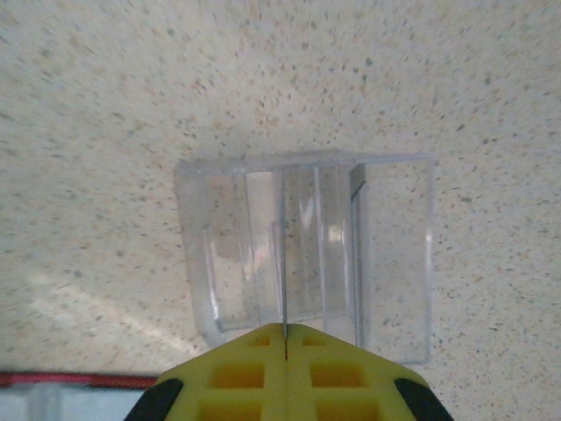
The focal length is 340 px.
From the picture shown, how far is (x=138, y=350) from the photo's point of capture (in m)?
0.21

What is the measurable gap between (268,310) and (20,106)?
0.579ft

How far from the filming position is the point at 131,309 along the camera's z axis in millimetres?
204

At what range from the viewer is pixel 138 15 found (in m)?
0.17

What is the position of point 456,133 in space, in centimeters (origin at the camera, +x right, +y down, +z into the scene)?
(10.9, -5.0, 21.2)

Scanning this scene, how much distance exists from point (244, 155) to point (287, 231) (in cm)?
5.2

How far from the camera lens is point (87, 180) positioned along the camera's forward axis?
0.19 m

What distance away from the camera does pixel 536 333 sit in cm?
25.3

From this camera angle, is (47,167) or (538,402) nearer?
(47,167)

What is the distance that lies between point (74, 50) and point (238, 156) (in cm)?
9.8

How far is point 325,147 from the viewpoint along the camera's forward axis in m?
0.20

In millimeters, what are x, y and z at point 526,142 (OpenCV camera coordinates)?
(159, -46, 221)

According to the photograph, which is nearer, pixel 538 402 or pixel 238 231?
pixel 238 231

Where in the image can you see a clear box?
[307,254]

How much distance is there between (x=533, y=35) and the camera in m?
0.21

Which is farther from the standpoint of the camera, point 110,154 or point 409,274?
point 409,274

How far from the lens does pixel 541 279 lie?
24.4cm

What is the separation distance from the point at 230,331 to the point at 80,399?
9.7 centimetres
